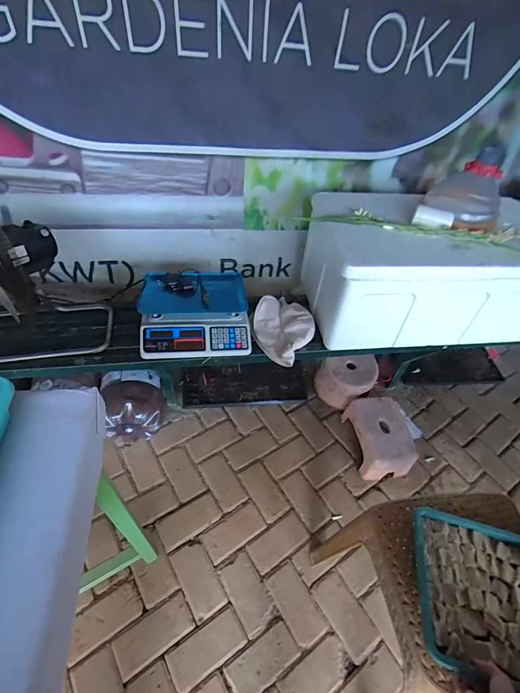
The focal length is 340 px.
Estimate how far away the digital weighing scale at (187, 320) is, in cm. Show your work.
Edges: (137, 309), (248, 309)
Real size ≈ 35.1 cm
Size in the image = 248 − 137 = 111 px
Depth = focal length × real size / size in the image = 340 × 35.1 / 111 = 107.5 cm
